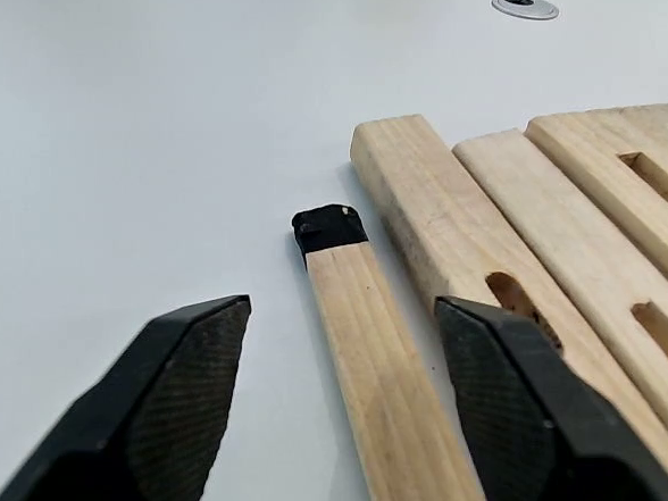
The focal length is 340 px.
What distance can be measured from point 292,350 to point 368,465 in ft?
0.141

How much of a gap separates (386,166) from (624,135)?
0.107 metres

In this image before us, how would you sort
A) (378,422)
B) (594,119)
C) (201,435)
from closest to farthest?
1. (201,435)
2. (378,422)
3. (594,119)

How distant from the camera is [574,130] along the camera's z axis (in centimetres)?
15.6

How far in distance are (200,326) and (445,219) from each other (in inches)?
3.66

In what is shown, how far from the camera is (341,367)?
10.4 centimetres

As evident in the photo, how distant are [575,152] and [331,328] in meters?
0.125

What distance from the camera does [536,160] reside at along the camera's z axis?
0.475 feet

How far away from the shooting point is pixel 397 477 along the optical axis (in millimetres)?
84

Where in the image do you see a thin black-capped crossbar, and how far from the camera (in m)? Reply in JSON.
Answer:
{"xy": [372, 366], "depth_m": 0.104}

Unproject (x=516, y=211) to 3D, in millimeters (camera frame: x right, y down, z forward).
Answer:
(66, -14, 126)

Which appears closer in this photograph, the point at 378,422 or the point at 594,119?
the point at 378,422

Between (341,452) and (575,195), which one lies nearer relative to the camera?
(341,452)

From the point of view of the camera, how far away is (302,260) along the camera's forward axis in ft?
0.463

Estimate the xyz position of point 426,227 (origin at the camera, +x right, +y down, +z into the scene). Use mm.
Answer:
(33, -8, 124)

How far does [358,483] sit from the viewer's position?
0.296 ft

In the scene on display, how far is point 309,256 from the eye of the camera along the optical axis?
132 mm

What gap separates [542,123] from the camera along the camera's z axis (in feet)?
0.522
